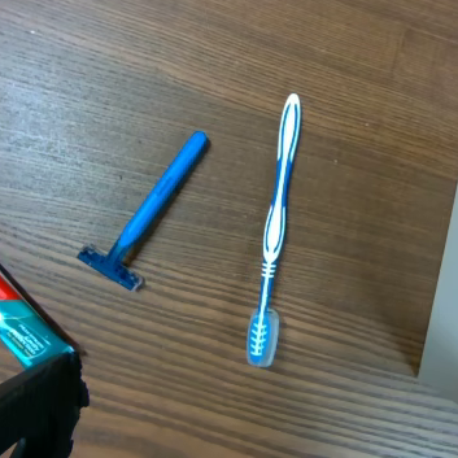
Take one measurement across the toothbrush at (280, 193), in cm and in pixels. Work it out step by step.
True size: about 18.7 cm
Edges: (259, 366), (293, 93)
Size in the image = sqrt((293 - 259)^2 + (366 - 93)^2) = 275 px
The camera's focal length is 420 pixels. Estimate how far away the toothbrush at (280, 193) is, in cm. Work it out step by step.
Depth = focal length * true size / size in the image = 420 * 18.7 / 275 = 28.6 cm
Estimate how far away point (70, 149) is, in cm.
27.4
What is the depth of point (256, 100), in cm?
29.8
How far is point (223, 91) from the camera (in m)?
0.294
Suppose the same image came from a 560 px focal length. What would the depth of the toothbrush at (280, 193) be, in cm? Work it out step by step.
Depth = focal length * true size / size in the image = 560 * 18.7 / 275 = 38.1 cm
